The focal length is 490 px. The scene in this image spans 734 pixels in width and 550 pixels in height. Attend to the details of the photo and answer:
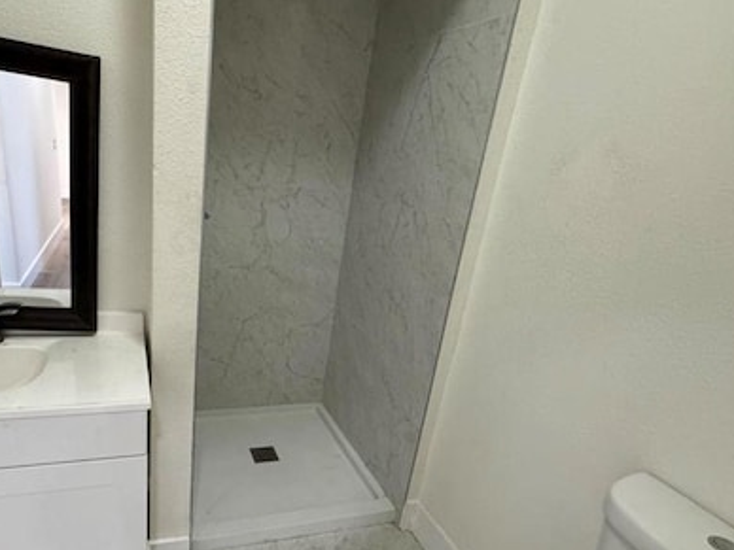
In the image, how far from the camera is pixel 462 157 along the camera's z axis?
1592 millimetres

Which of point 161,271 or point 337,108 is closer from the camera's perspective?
point 161,271

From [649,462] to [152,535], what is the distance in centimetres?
135

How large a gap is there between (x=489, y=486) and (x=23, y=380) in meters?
1.35

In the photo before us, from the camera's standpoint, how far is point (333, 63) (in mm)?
2120

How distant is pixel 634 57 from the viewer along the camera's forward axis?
1.20 meters

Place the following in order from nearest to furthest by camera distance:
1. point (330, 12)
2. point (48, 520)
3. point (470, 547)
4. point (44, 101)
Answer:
point (48, 520), point (44, 101), point (470, 547), point (330, 12)

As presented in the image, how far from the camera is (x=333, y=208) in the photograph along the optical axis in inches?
90.2

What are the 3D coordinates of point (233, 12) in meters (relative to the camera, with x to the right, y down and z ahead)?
(-0.52, -0.96, 1.90)

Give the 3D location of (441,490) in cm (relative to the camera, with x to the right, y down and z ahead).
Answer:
(25, 76, 170)

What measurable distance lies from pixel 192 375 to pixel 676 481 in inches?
44.3

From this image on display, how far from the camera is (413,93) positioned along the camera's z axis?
6.14ft

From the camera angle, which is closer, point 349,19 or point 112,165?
point 112,165

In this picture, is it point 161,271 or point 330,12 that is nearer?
point 161,271

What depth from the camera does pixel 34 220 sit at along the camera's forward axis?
122cm

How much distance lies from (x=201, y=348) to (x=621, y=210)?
174 cm

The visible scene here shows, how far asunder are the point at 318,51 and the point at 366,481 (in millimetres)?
1763

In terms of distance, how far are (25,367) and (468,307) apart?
1294mm

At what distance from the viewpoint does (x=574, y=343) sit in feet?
4.18

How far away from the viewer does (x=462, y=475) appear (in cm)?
160

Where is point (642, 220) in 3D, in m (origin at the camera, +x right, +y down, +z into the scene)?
(0.56, -0.10, 1.15)

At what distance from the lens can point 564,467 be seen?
127cm

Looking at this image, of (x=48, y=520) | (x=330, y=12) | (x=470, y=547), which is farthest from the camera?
(x=330, y=12)
